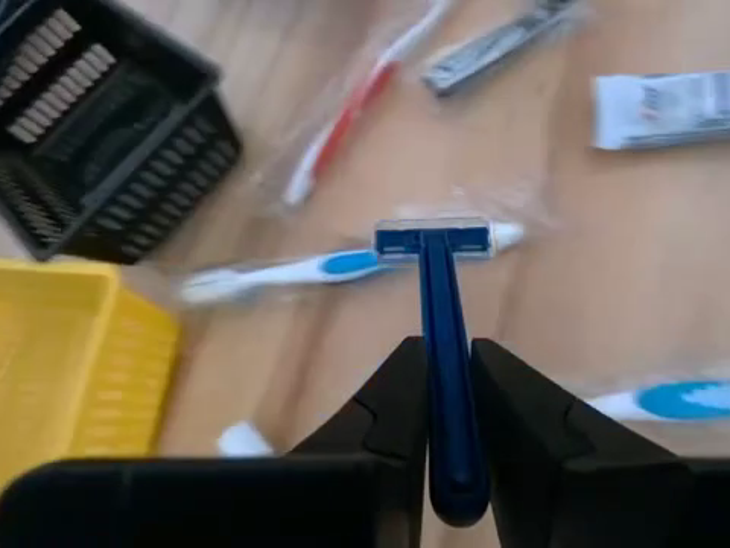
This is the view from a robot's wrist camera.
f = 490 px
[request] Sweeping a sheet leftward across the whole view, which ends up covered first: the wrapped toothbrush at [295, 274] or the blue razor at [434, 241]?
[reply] The blue razor
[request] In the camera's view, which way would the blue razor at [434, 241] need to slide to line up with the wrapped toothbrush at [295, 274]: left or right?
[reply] Left
